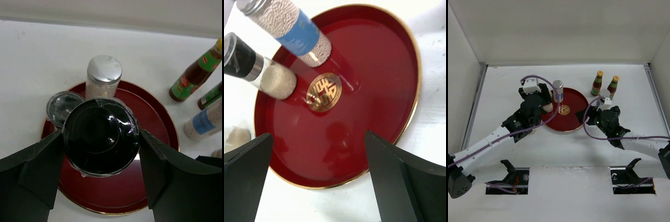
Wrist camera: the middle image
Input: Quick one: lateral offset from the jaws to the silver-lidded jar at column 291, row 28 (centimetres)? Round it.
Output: Looks like 4cm left.
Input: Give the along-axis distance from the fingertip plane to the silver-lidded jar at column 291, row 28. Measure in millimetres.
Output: 171mm ahead.
